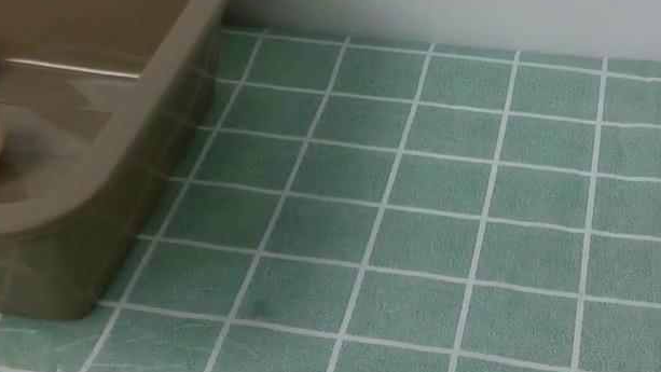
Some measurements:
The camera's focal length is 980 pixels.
[request] i need the depth for the spot at pixel (232, 183)
[A] 90.3 cm
[B] 47.5 cm
[reply] [B]
[request] Given 100 cm, is the spot at pixel (657, 50) nearer the camera than that?
[A] No
[B] Yes
[reply] [B]
[request] The spot at pixel (390, 356) is how far from the camera?
[A] 61.7 cm
[B] 15.8 cm
[C] 24.9 cm
[D] 39.2 cm
[reply] [D]
[request] Which is farther out, the spot at pixel (99, 223) or the spot at pixel (132, 68)?
[A] the spot at pixel (132, 68)
[B] the spot at pixel (99, 223)
[reply] [A]
[request] Tell me the distance between the spot at pixel (390, 356) and the spot at pixel (232, 183).
[A] 24.8 cm
[B] 6.7 cm
[C] 12.9 cm
[reply] [C]
[request] depth of the spot at pixel (80, 110) relative to the spot at pixel (210, 322), how much more
[A] 37.3 cm
[B] 10.8 cm
[C] 20.1 cm
[D] 5.8 cm
[reply] [B]
